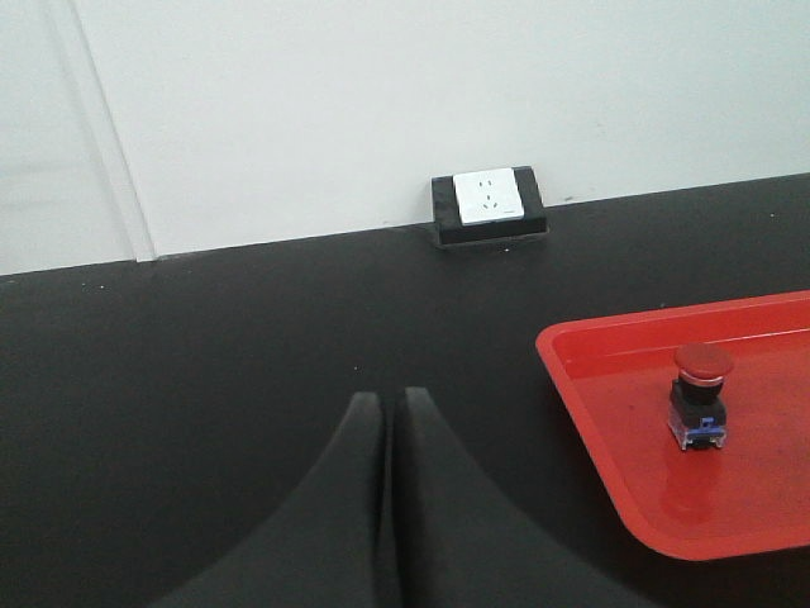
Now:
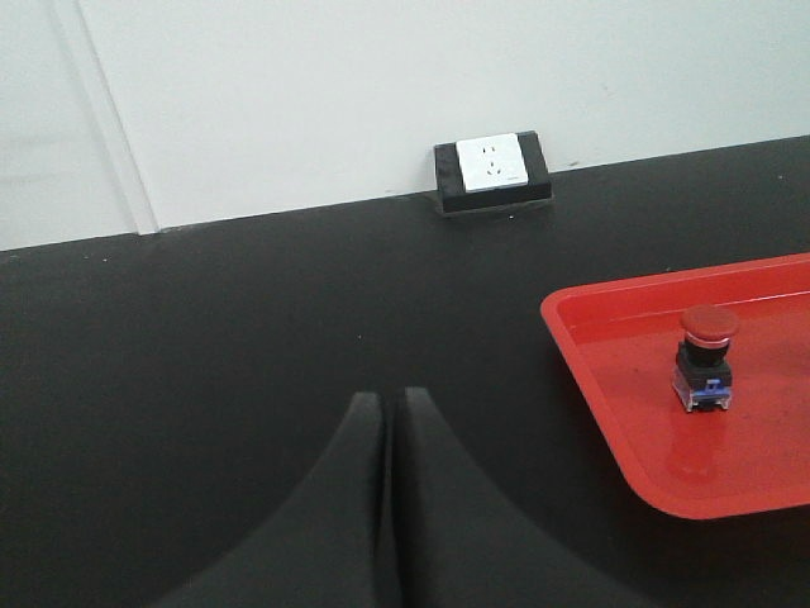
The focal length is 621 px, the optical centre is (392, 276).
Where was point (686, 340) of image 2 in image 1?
[680, 377]
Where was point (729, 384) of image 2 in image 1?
[723, 423]
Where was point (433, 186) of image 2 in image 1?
[430, 218]
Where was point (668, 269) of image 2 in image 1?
[663, 305]
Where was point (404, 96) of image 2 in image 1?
[403, 130]
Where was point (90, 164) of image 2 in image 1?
[91, 191]
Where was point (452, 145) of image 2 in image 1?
[449, 178]
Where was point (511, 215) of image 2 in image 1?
[507, 249]
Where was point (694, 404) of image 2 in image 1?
[688, 442]
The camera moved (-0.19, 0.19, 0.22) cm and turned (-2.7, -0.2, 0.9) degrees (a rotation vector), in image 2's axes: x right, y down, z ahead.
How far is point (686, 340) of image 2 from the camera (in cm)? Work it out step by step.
Same point in image 1: (680, 377)
Lens distortion: small
Corrected for the turn = (680, 377) rotated by (2.7, 0.2, -0.9) degrees = (682, 343)
Shift in x = 682 - 686 = -4 px, too small to triangulate
Depth by eye: about 45.0 cm
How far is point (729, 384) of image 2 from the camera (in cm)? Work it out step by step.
Same point in image 1: (723, 423)
Lens distortion: small
Corrected for the turn = (723, 423) rotated by (2.7, 0.2, -0.9) degrees = (725, 387)
Shift in x = 725 - 729 = -4 px, too small to triangulate
Depth by eye: about 45.2 cm
